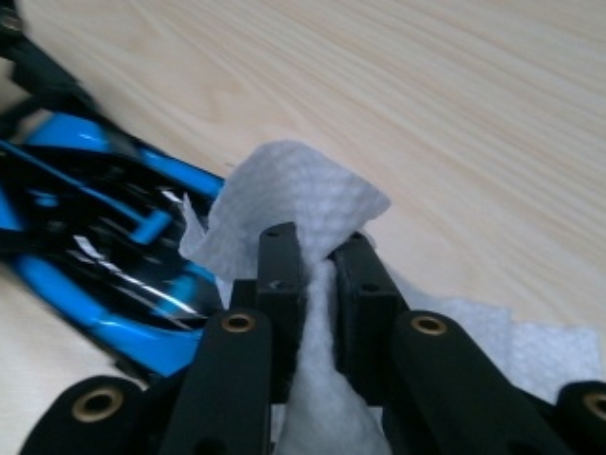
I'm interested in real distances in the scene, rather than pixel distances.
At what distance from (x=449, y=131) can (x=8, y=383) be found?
0.609 ft

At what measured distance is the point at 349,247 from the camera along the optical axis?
0.093 m

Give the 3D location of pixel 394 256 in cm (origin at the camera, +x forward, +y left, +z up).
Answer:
(14.4, -3.1, -1.0)

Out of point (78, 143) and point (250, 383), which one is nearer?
point (250, 383)

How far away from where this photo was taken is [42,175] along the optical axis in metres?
0.129

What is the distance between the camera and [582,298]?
0.443ft

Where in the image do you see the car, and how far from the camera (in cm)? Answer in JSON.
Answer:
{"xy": [84, 236], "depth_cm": 11.8}

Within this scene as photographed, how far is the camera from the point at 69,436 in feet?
0.153

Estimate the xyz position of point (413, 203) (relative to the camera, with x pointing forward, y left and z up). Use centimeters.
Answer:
(15.7, -4.1, 0.9)

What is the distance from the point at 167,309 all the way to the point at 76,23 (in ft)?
0.748

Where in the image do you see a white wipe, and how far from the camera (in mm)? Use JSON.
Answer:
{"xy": [294, 190], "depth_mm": 97}

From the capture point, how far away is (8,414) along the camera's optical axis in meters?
0.114

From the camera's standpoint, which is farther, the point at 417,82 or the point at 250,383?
the point at 417,82

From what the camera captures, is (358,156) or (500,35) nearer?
(358,156)

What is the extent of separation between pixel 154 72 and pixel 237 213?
14.7 centimetres

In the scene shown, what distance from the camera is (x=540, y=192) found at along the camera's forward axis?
159 millimetres

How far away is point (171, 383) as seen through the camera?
6.2 centimetres

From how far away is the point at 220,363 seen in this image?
0.058m
